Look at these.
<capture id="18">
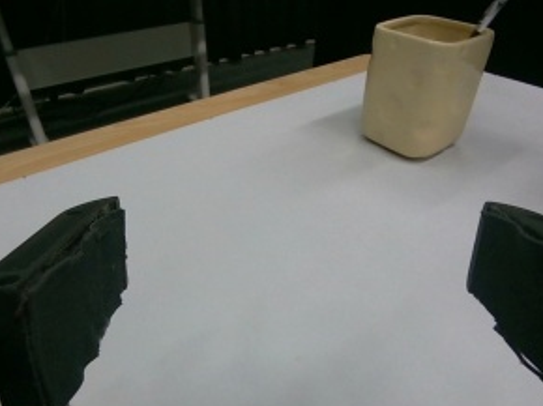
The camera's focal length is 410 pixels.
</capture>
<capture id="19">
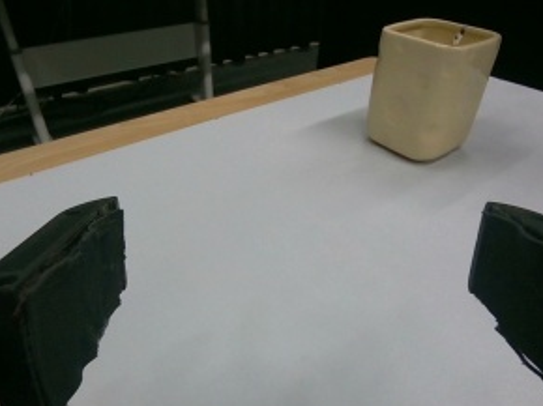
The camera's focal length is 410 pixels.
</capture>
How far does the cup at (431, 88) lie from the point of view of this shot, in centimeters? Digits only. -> 34.4
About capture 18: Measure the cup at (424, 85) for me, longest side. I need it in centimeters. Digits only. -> 13.9
